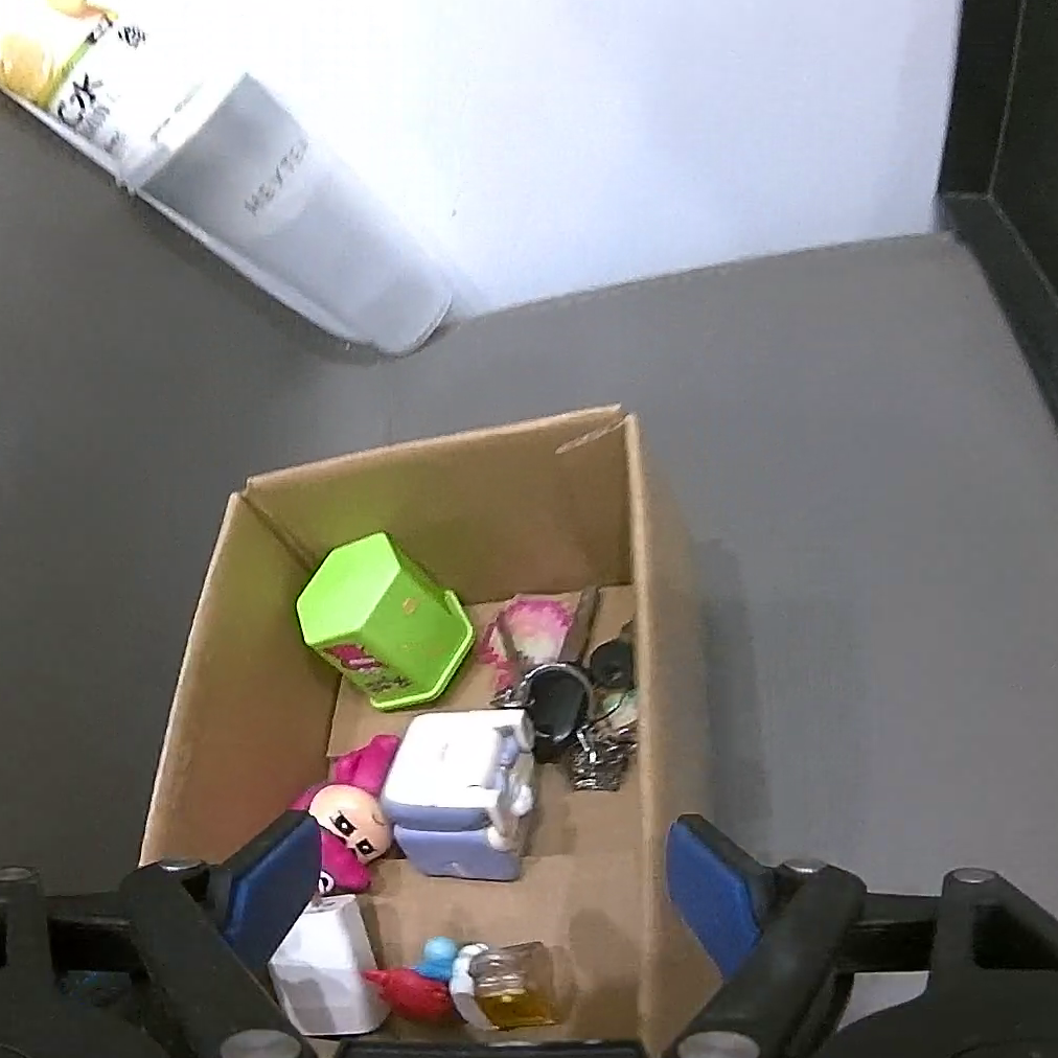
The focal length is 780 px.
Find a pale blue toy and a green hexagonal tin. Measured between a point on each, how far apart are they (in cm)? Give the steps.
Pale blue toy: at (465, 791), depth: about 23.8 cm
Green hexagonal tin: at (382, 619), depth: about 27.7 cm
Gap in the image plane: about 6.3 cm
Depth gap = 27.7 - 23.8 = 3.9 cm
Distance = sqrt(gap in the image plane^2 + depth gap^2) = sqrt(6.3^2 + 3.9^2) = 7.4 cm
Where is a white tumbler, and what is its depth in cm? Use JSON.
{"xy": [303, 211], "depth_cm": 32.7}
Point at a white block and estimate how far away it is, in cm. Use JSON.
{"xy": [329, 959], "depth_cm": 24.1}
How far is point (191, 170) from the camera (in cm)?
29.1
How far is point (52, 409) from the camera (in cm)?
27.9
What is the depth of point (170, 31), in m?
0.26
